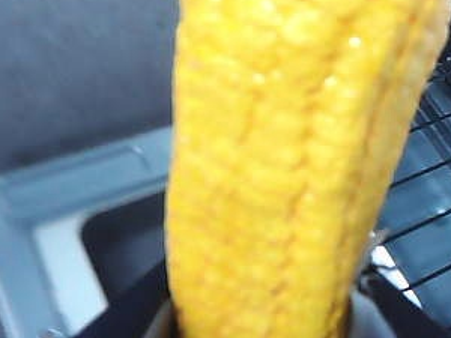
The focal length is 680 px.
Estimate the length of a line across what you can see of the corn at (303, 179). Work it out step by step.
True size ≈ 3.2 cm
Endpoints: (171, 168), (388, 186)
Size in pixels = √((388 − 171)² + (186 − 168)²) = 218 px
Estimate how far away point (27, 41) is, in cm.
43.2
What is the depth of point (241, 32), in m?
0.085
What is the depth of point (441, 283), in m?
0.376
